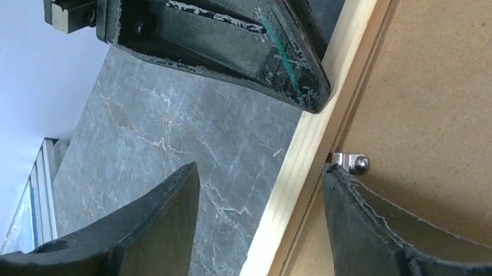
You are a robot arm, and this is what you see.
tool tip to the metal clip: 3.5 cm.
